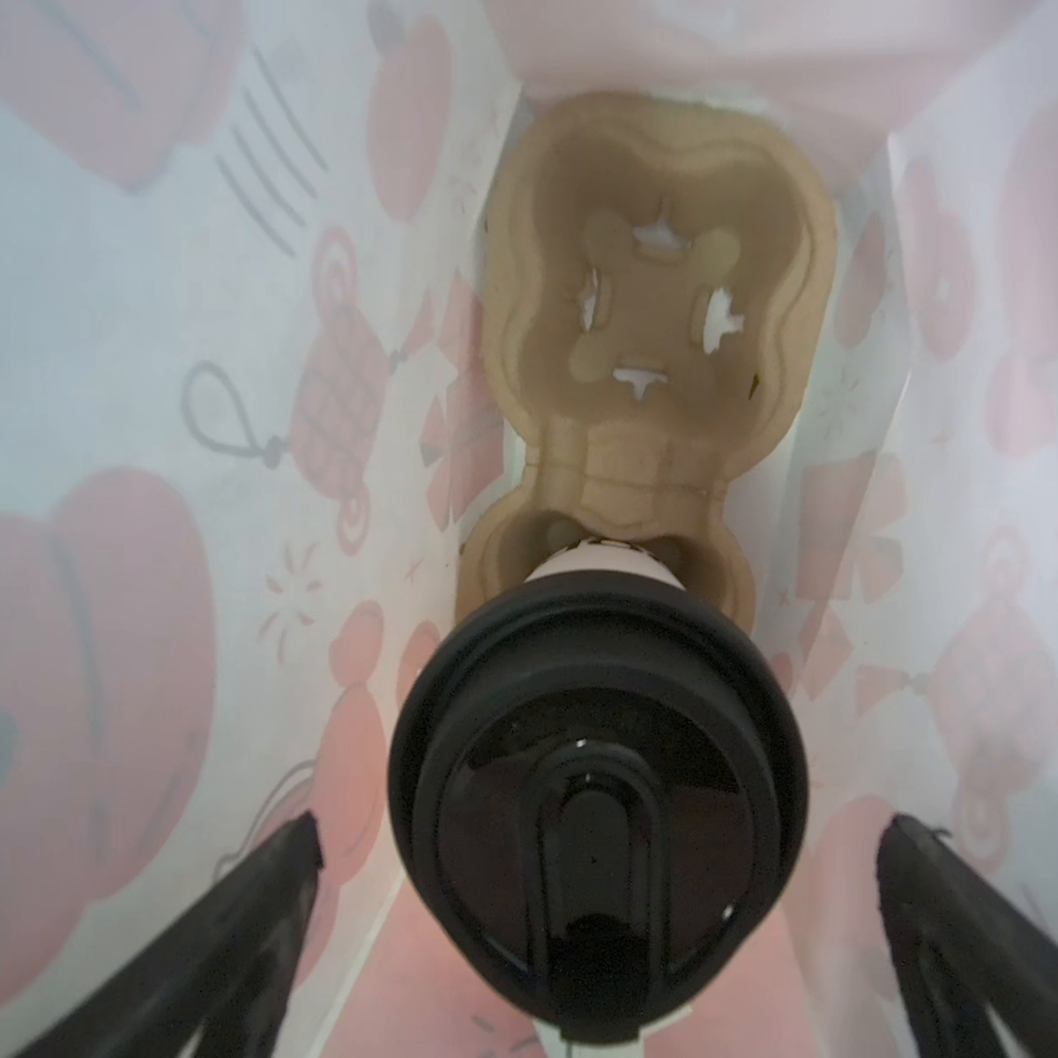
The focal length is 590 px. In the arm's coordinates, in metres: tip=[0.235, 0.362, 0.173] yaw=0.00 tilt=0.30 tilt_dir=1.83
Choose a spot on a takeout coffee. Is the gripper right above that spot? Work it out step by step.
Takeout coffee: pixel (598, 787)
Where the gripper would land: (594, 792)
Offset right in the image: about 0.001 m
Offset up in the image: about 0.000 m
Image right, in the arm's axes = (cos(yaw), sin(yaw)) = (cos(0.00), sin(0.00)) = (1.000, 0.000)
Image up, in the arm's axes = (-sin(yaw), cos(yaw)) = (0.000, 1.000)
Move = offset right * image right + offset up * image up = 0.001 * (1.000, 0.000) + 0.000 * (0.000, 1.000) = (0.001, 0.000) m
Target = tip + move = (0.235, 0.362) + (0.001, 0.000) = (0.236, 0.362) m
Length of the move = sqrt(0.001^2 + 0.000^2) = 0.001 m
Lined up (within 0.02 m)? 0.001 < 0.02, so yes
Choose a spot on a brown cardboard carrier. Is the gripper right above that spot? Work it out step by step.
Brown cardboard carrier: pixel (652, 301)
Where the gripper would land: (594, 792)
Offset right in the image: about 0.013 m
Offset up in the image: about 0.099 m
Image right, in the arm's axes = (cos(yaw), sin(yaw)) = (cos(0.00), sin(0.00)) = (1.000, 0.000)
Image up, in the arm's axes = (-sin(yaw), cos(yaw)) = (0.000, 1.000)
Move = offset right * image right + offset up * image up = 0.013 * (1.000, 0.000) + 0.099 * (0.000, 1.000) = (0.013, 0.099) m
Target = tip + move = (0.235, 0.362) + (0.013, 0.099) = (0.248, 0.461) m
Length of the move = sqrt(0.013^2 + 0.099^2) = 0.100 m
Lined up (within 0.02 m)? 0.100 >= 0.02, so no
